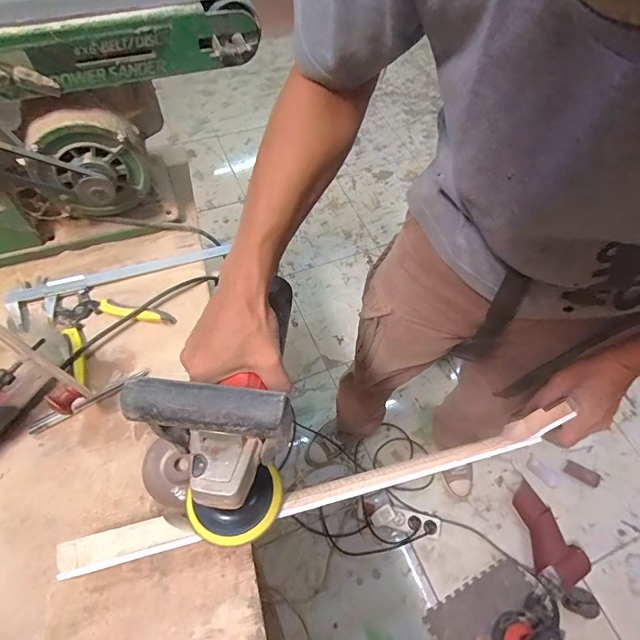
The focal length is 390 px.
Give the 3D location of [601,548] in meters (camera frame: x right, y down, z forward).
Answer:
(0.785, 0.642, 1.099)

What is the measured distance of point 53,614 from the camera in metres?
0.365

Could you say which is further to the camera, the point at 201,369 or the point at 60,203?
the point at 60,203

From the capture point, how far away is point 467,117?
0.288 meters

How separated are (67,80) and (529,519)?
1.359 meters

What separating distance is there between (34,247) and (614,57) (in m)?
0.644

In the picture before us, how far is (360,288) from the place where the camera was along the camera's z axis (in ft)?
4.711

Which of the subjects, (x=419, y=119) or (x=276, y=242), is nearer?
(x=276, y=242)

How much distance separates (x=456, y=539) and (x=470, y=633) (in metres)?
0.212

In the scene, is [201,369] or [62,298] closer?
[201,369]

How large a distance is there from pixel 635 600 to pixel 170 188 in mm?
1489

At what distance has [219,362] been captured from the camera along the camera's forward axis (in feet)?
1.150

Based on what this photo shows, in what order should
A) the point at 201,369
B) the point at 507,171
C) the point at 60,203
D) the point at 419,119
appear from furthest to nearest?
1. the point at 419,119
2. the point at 60,203
3. the point at 201,369
4. the point at 507,171

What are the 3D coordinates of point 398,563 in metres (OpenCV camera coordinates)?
(0.209, 0.655, 1.028)

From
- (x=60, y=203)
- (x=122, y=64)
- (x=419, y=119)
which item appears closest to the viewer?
(x=122, y=64)

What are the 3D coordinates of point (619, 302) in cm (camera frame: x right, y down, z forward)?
(29.6, -1.6, 40.4)

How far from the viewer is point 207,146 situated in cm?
168.8

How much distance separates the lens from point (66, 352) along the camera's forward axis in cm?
50.2

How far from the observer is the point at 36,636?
355 millimetres

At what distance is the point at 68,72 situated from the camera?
40.8 cm

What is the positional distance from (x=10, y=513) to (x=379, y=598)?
91.6 centimetres

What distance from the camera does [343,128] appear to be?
1.288 feet

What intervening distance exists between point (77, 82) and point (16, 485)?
0.448m
